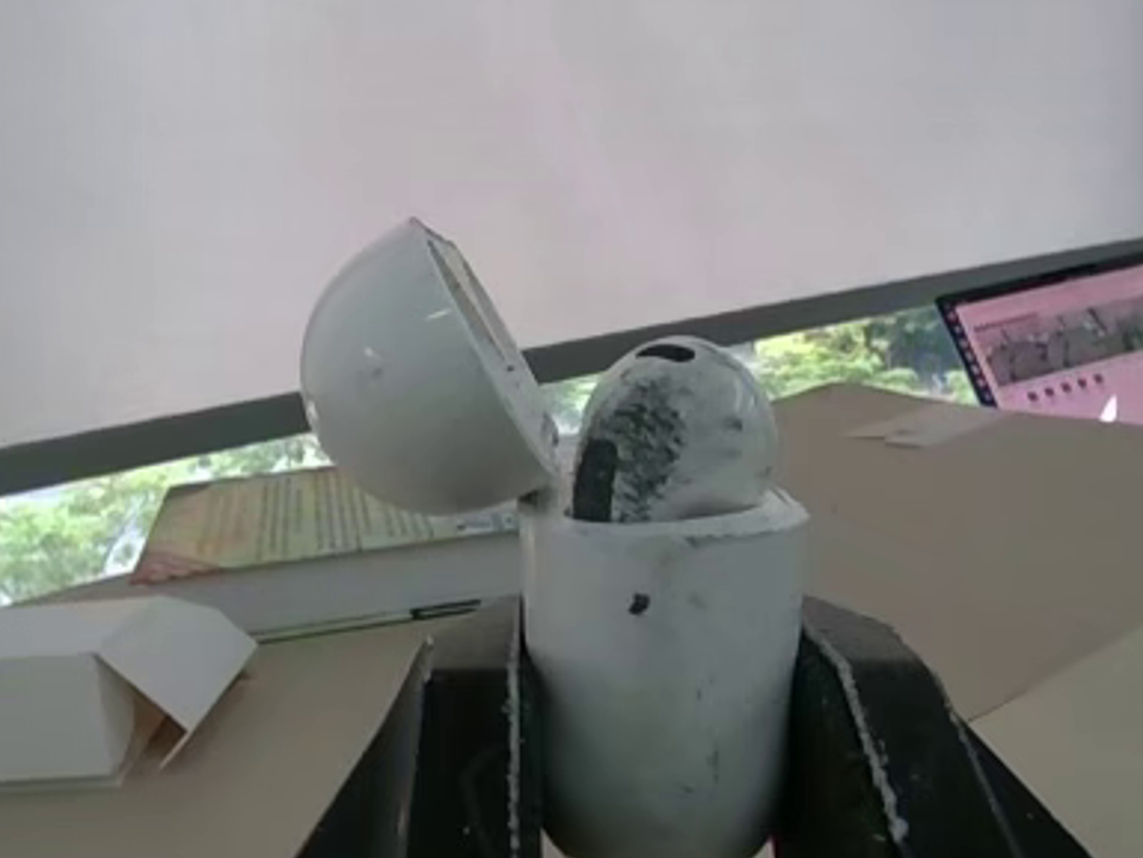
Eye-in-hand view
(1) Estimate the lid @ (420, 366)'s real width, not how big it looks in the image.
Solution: roughly 0.016 m
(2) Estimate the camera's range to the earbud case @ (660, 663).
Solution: Close to 0.077 m.
